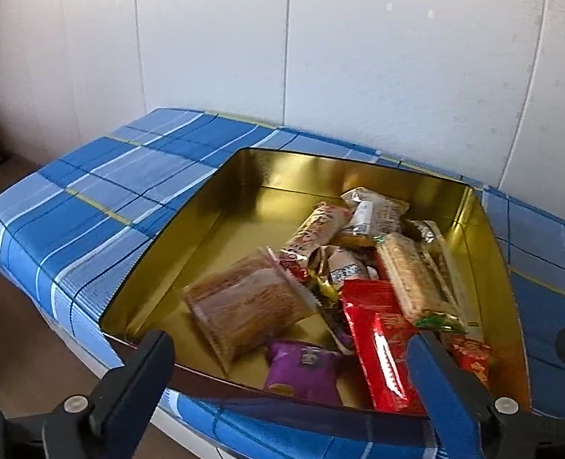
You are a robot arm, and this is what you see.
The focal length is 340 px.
Find the distance between the red packet at (377, 340) and the camera. Answer in cm.
20.3
i need the depth for the gold-lined tin at (193, 233)
Answer in cm.
31.1
So how far away from us is the long cracker pack at (413, 280) in this picture? Answer in cm.
23.3
Tell me the distance from the viewpoint to the purple pouch at (301, 371). Answer in cm.
19.2
